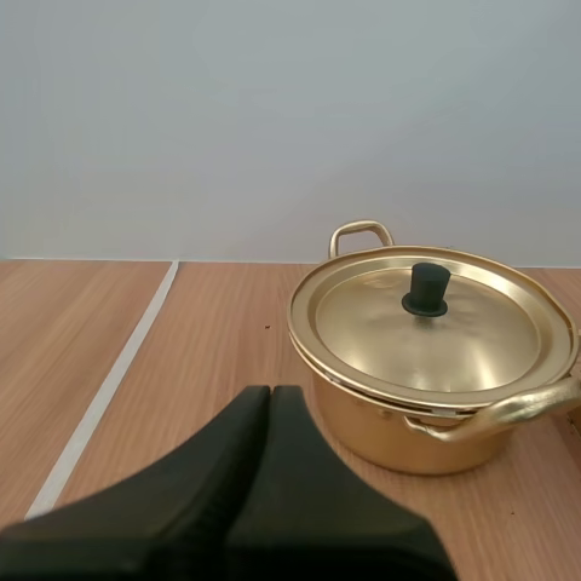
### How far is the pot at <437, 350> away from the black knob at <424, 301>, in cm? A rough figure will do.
3 cm

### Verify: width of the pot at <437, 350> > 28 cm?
no

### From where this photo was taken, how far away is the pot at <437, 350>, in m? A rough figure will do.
0.25 m

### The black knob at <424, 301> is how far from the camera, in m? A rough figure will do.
0.27 m

